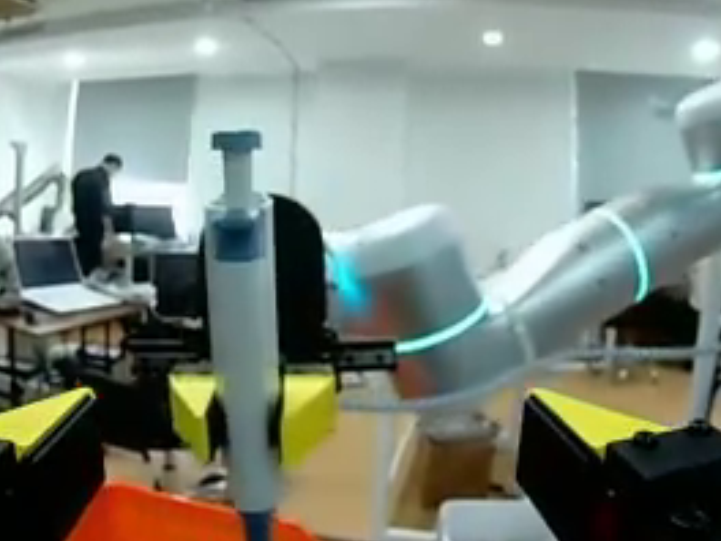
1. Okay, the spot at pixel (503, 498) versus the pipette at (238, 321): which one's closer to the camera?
the pipette at (238, 321)
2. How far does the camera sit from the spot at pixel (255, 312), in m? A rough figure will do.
0.20 metres
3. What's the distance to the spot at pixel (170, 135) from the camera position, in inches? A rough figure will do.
219 inches
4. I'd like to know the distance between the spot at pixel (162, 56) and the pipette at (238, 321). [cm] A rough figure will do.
530 centimetres
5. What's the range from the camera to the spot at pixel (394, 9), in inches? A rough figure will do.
143 inches
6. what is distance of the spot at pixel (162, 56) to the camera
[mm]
4804 millimetres
